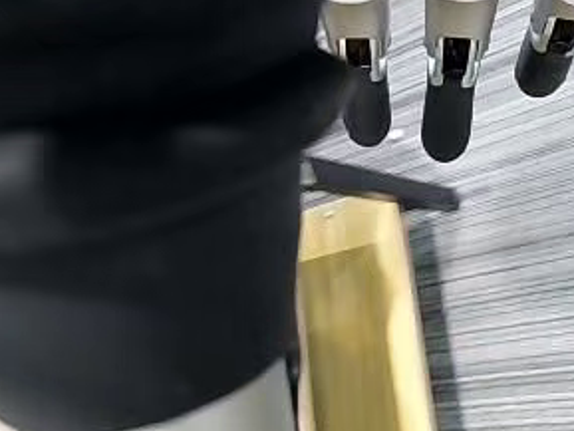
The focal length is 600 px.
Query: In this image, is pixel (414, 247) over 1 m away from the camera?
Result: No.
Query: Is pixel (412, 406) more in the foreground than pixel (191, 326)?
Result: No.
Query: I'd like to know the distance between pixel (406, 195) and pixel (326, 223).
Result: 0.105 m.
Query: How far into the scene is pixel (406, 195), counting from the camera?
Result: 0.595 m.
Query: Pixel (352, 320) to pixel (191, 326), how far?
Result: 0.589 m.
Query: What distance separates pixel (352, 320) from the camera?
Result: 0.633 m.
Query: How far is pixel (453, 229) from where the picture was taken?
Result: 0.666 m.
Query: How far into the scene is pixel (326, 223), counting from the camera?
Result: 0.663 m.
